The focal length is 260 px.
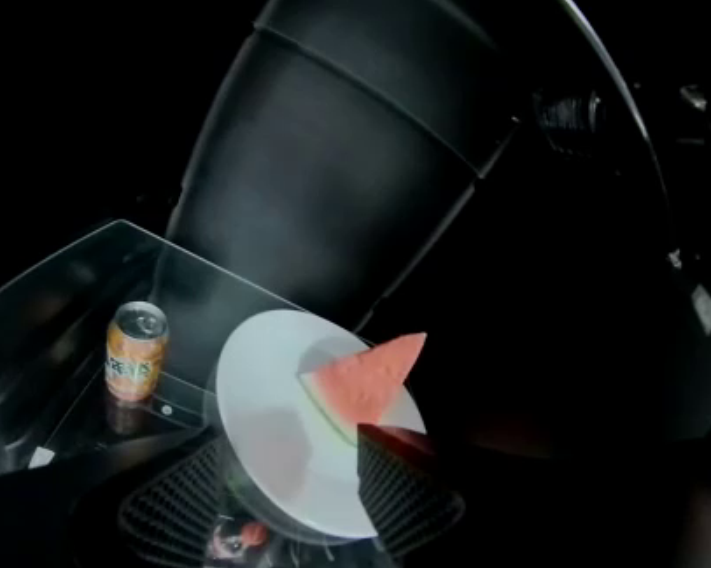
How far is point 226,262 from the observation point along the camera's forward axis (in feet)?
0.956

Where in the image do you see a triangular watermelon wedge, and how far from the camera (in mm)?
[365, 388], 127 mm

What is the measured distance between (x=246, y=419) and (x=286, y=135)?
0.821 feet

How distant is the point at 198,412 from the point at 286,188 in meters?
0.304

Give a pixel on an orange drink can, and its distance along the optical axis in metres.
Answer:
[137, 353], 0.194 metres

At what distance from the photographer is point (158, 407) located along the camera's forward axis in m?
0.253

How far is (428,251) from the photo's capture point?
30.7 centimetres

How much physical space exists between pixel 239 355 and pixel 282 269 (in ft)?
0.647

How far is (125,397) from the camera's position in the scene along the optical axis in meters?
0.214

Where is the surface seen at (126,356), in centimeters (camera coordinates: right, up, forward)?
(-21.8, -7.0, 19.0)

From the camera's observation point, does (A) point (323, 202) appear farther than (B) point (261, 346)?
Yes

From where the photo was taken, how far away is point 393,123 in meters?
0.246

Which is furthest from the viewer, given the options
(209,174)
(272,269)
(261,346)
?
(272,269)

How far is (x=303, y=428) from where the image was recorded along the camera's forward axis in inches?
4.33

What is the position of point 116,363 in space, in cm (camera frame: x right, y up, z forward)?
(-23.4, -7.9, 18.9)

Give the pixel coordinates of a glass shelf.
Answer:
(27, 353)

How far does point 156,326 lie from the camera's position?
0.703ft

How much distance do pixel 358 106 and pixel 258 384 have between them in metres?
0.256

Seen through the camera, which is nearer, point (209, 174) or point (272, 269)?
point (209, 174)

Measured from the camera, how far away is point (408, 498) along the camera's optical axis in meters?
0.063

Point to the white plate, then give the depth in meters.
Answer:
(272, 432), 0.101 meters
